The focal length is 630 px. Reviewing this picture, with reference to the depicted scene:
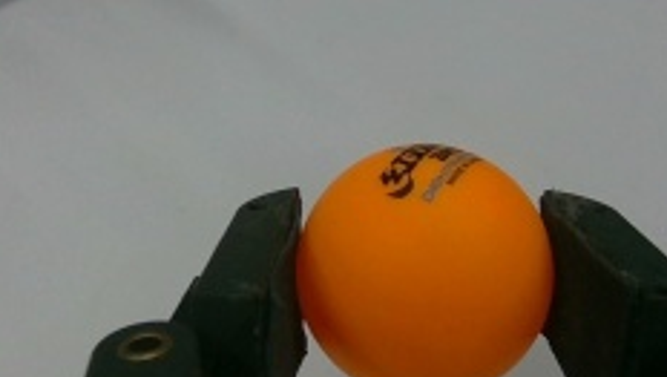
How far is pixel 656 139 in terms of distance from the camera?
229 millimetres

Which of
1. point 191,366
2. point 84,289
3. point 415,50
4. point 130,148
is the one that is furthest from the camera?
point 415,50

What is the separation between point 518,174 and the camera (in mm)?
219

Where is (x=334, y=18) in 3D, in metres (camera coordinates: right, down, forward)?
(0.001, -0.072, 0.268)

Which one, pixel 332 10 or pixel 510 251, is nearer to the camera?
pixel 510 251

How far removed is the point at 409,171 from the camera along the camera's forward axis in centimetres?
8.3

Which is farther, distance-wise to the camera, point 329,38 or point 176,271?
point 329,38

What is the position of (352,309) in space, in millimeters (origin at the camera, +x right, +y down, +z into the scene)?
(3, 16, 80)

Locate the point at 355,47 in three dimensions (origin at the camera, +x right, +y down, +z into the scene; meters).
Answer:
(0.009, -0.058, 0.257)

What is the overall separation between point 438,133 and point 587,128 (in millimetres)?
58

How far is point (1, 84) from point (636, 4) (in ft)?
0.879

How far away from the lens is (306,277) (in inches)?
3.38

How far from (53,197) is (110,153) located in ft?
0.078

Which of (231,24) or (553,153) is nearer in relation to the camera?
(553,153)

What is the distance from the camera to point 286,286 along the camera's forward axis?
0.080 meters

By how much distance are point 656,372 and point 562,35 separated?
0.221 metres

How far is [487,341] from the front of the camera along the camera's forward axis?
78mm

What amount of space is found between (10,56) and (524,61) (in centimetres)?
20.4

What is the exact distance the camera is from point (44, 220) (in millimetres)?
206

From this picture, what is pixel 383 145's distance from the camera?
0.742ft

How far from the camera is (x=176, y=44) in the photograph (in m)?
0.256

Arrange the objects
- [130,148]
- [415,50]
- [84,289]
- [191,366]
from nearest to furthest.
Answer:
[191,366] < [84,289] < [130,148] < [415,50]

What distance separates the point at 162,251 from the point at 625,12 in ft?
0.726
